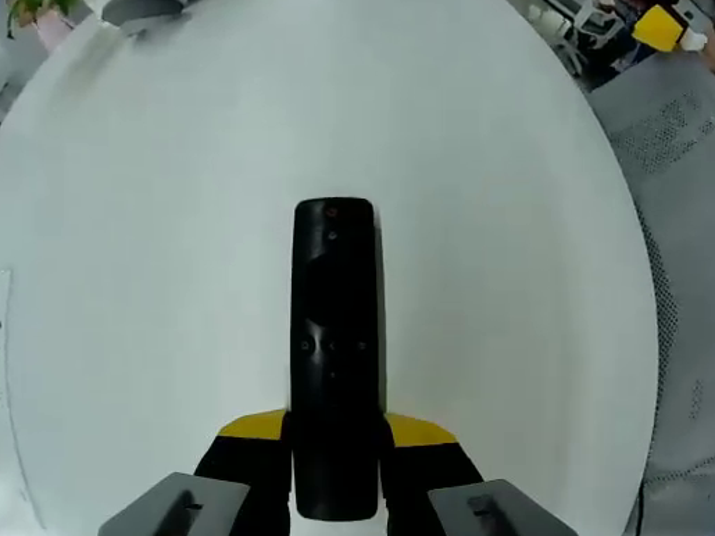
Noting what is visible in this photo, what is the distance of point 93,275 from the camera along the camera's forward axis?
0.446ft

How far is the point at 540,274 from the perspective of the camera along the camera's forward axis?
0.466ft

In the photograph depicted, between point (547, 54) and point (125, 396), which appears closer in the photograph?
point (125, 396)

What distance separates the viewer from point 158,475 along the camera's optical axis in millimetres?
108

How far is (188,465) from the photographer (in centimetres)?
11.1

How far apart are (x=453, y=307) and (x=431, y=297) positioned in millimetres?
12

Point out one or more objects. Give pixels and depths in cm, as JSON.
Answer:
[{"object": "white table", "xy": [161, 214], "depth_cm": 14.7}, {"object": "black remote", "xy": [335, 347], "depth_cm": 11.0}]

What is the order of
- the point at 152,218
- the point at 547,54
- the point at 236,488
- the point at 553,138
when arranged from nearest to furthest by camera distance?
the point at 236,488, the point at 152,218, the point at 553,138, the point at 547,54

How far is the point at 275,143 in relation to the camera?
15.9cm

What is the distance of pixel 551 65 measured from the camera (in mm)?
198

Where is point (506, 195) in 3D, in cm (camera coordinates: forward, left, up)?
(15.3, -8.8, 4.3)

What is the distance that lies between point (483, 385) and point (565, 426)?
69 mm

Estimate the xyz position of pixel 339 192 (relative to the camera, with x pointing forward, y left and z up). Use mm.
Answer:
(151, 9, 40)

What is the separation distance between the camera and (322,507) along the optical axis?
0.092 meters

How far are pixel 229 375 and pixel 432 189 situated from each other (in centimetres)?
14.2

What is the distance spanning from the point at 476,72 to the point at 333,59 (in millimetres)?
114

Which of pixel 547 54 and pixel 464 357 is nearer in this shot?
pixel 464 357

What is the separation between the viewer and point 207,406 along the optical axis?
0.121 meters
